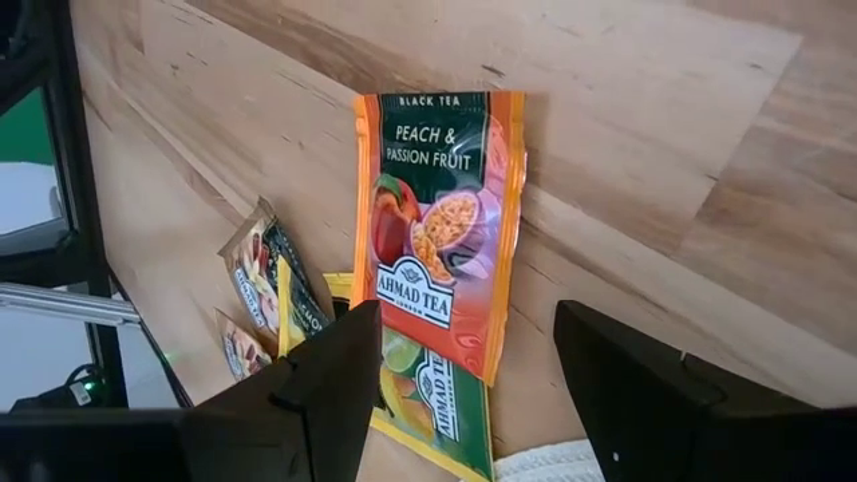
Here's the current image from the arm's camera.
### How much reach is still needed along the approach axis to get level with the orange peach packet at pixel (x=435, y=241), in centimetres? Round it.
2 centimetres.

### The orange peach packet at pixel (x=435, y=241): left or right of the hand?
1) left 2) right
1) left

